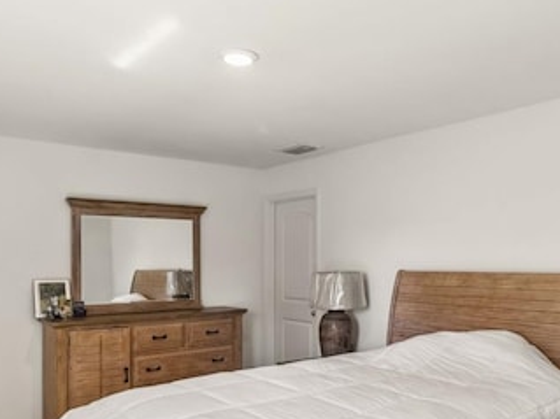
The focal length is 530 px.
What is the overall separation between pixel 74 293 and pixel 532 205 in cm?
345

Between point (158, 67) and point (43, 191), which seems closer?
point (158, 67)

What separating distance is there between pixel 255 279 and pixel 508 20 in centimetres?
373

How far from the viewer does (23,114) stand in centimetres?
352

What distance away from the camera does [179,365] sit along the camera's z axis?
14.0ft

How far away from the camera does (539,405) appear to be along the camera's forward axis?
2214mm

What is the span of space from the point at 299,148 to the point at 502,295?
204 cm

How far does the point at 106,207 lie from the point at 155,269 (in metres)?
0.69

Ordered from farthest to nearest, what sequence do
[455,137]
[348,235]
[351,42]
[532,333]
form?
[348,235]
[455,137]
[532,333]
[351,42]

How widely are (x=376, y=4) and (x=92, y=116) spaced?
2.16m

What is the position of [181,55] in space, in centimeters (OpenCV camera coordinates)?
(-43, -68, 250)

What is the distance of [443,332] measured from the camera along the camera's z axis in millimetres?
3241

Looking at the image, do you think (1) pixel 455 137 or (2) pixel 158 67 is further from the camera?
(1) pixel 455 137

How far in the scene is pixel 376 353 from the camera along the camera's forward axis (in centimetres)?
316

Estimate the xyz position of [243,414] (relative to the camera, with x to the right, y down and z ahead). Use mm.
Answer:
(-143, 814, 2049)

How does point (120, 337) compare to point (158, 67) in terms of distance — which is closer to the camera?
point (158, 67)

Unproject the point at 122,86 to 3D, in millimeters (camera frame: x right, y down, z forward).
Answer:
(-813, -624, 2926)

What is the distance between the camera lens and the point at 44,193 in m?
4.31

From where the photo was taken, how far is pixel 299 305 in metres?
5.05

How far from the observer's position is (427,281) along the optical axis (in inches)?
142

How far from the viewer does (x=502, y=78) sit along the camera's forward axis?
9.04 feet

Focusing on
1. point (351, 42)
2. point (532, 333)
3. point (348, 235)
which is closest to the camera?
point (351, 42)

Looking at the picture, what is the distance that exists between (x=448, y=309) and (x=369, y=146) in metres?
1.53
